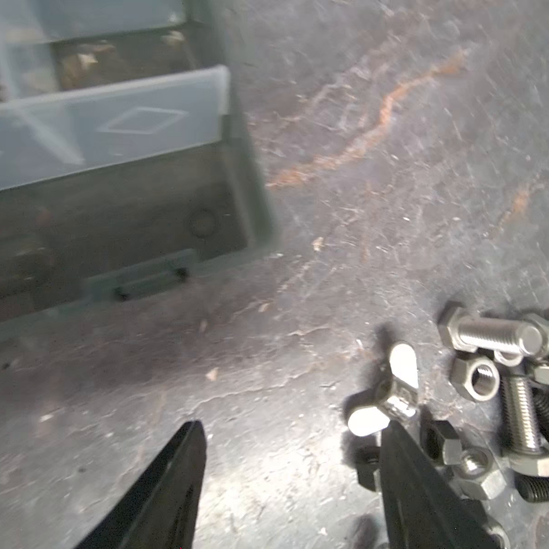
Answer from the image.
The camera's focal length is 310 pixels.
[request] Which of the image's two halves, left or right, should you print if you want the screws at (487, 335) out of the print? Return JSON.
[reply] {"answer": "left"}
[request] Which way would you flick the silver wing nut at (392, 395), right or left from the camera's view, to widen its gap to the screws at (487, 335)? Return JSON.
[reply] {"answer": "left"}
